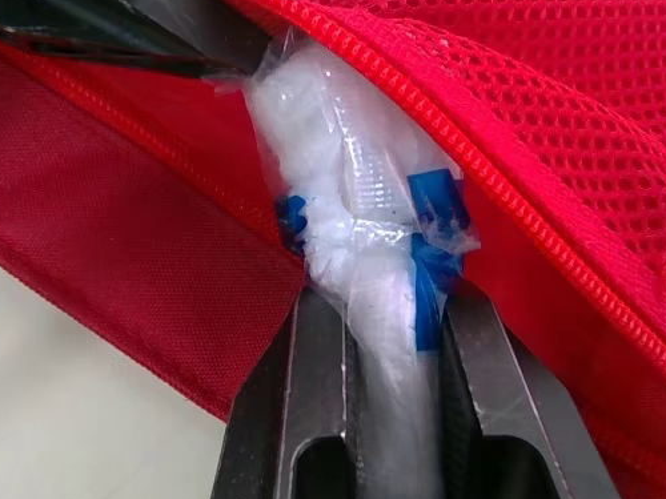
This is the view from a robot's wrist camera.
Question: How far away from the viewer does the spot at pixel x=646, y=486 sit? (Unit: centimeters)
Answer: Approx. 8.8 cm

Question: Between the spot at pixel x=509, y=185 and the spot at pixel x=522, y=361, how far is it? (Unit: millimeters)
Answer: Approx. 24 mm

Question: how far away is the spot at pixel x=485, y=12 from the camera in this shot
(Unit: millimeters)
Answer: Approx. 106 mm

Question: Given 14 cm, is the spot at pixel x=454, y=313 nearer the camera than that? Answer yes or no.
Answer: Yes

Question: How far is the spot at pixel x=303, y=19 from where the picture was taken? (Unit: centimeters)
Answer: Approx. 7.0 cm

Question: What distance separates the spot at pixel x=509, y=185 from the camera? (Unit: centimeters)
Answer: Approx. 7.1 cm

